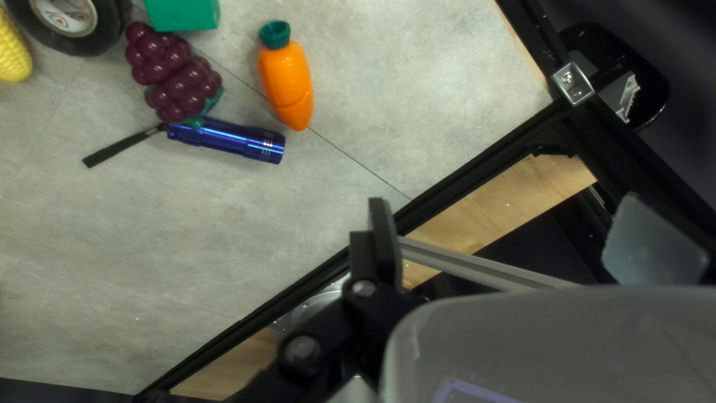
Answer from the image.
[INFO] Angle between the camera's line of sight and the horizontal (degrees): 43°
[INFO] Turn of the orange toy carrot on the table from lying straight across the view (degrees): 84°
